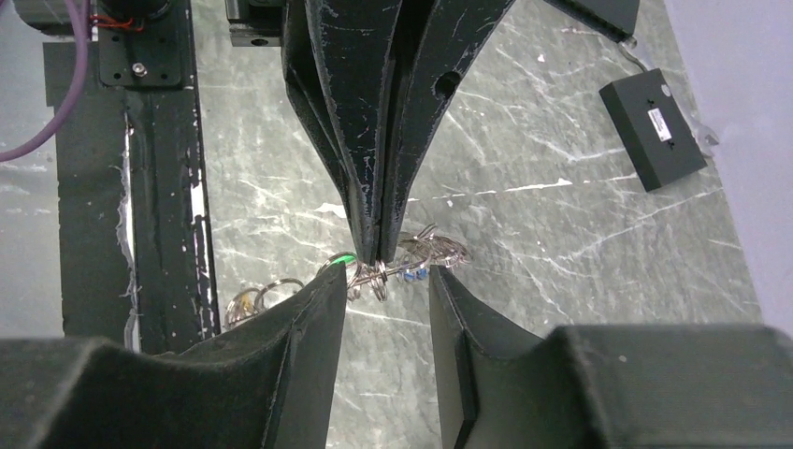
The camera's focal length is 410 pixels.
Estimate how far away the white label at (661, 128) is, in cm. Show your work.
True span: about 4.7 cm
Edges: (653, 110), (667, 140)
Span in the image = sqrt((667 - 653)^2 + (140 - 110)^2) = 33 px
Distance = focal length * true span / span in the image = 410 * 4.7 / 33 = 58.4 cm
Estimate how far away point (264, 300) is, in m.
0.393
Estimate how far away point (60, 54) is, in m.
0.382
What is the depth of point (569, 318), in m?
0.484
